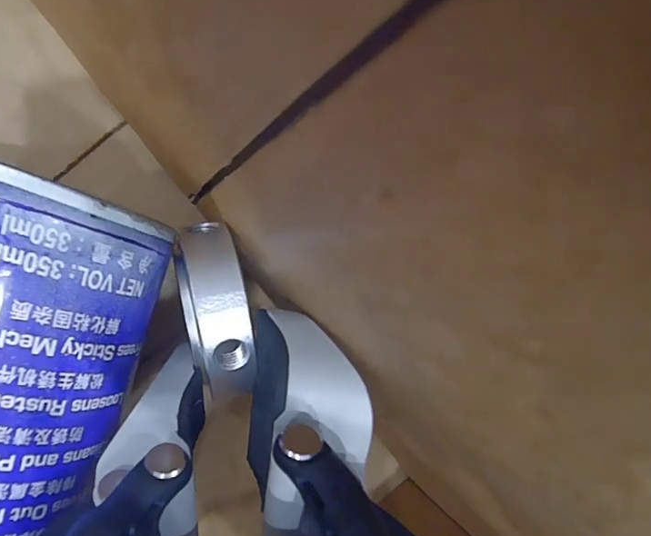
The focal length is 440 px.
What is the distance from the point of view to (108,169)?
0.454ft

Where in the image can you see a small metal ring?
(214, 304)

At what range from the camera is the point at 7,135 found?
0.124 m

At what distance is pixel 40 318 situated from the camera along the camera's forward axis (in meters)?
0.079

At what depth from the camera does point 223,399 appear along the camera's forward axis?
109 millimetres

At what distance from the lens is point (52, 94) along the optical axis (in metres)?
0.129

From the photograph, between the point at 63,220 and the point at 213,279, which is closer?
the point at 63,220

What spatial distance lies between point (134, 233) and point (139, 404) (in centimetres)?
4.0

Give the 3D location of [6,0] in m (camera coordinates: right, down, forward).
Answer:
(-0.093, -0.080, 0.122)

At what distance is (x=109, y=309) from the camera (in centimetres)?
8.9

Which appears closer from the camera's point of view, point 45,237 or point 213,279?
point 45,237

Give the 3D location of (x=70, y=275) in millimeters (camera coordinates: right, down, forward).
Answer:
(-50, 2, 82)

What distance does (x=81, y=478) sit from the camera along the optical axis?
92mm

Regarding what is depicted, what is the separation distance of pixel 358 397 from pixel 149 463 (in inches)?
1.75

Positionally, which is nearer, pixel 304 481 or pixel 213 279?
pixel 304 481

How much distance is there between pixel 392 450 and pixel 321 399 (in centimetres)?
9.7

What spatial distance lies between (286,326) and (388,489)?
0.114m

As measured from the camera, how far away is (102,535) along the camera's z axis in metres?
0.062
